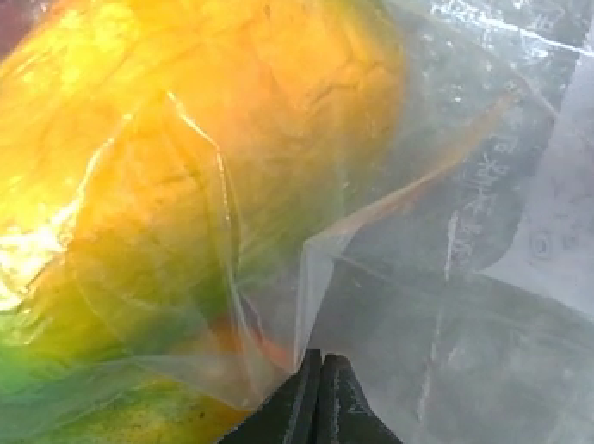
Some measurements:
Quick one: depth of the surface at <495, 183> (cm)?
About 19.9 cm.
what is distance of the surface at <209, 191> to the camera
Give it in cm.
About 13.7 cm.
Please identify which of the surface at <426, 35> and the surface at <52, 88> is nearest the camera.
The surface at <52, 88>.
The surface at <491, 277> is how far from the camera (cm)?
About 20.2 cm.
What is the distance between the surface at <209, 191> and the surface at <495, 183>, measured point to point (cm)?
About 9.8 cm.
Straight-line distance, the surface at <426, 35> to the surface at <52, 88> (cm)?
About 10.2 cm.
What depth does the camera see the surface at <408, 76> at (cm)?
About 18.5 cm.
Quick one: depth of the surface at <563, 147> (cm)?
About 20.2 cm.
